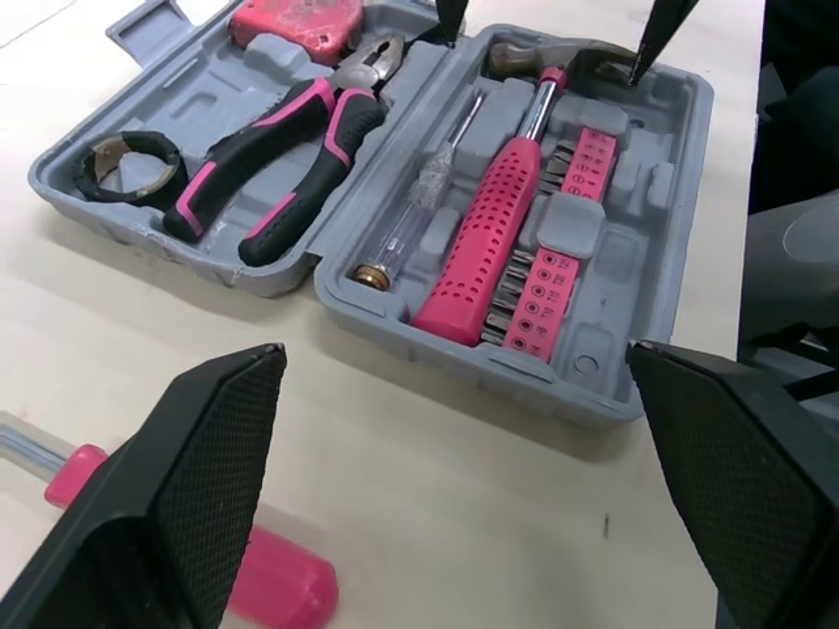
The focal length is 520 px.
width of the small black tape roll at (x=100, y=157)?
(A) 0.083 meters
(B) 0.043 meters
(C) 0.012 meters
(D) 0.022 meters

(B)

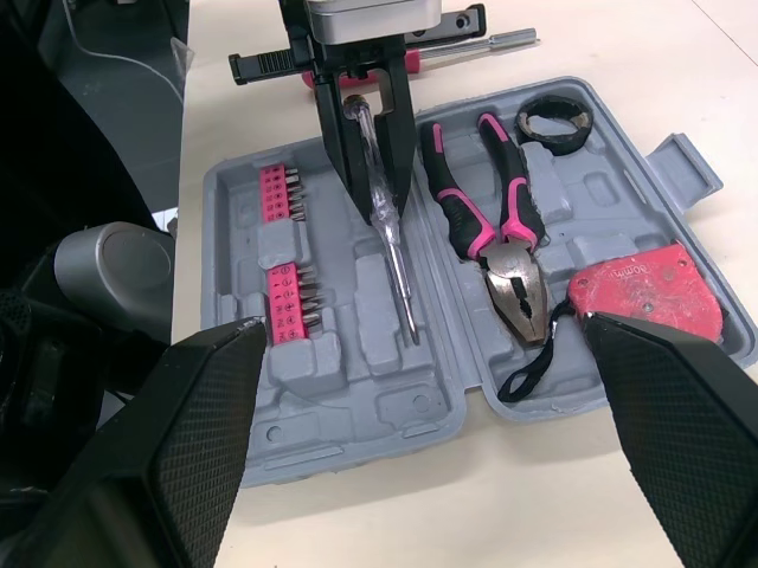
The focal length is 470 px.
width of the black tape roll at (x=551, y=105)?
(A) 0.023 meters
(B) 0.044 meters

(B)

